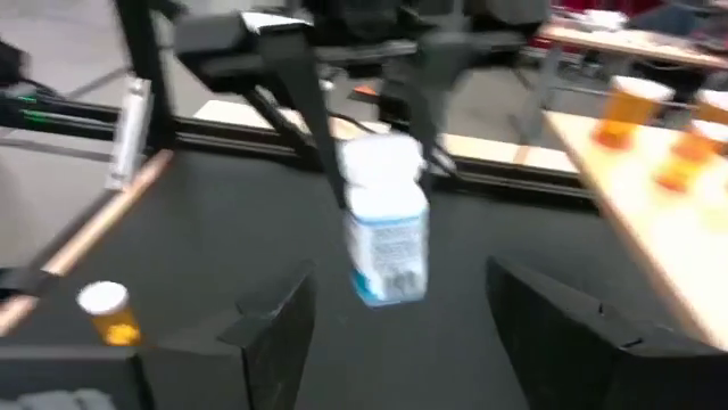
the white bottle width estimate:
43 mm
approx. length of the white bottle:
87 mm
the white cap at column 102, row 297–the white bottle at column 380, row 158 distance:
254 mm
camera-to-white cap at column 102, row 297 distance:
282 mm
